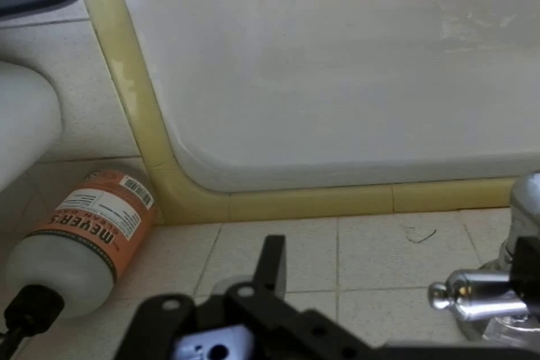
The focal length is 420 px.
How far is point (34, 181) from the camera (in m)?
0.376
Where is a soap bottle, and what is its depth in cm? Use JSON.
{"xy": [70, 259], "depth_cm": 27.4}
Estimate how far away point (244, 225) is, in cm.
38.6
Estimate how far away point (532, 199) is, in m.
0.211
